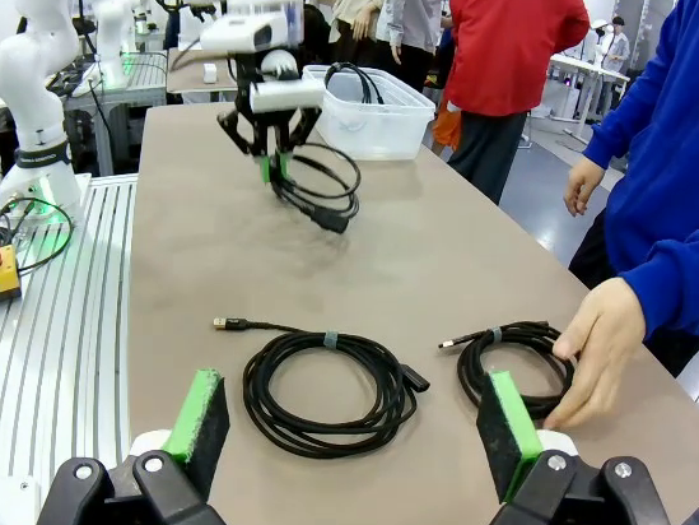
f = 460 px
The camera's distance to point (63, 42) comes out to 711mm.
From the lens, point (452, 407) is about 416mm away.
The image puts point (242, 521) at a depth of 301mm.
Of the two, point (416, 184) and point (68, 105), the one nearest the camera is point (416, 184).
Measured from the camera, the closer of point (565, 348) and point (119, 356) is point (565, 348).
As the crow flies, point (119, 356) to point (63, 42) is 626mm.
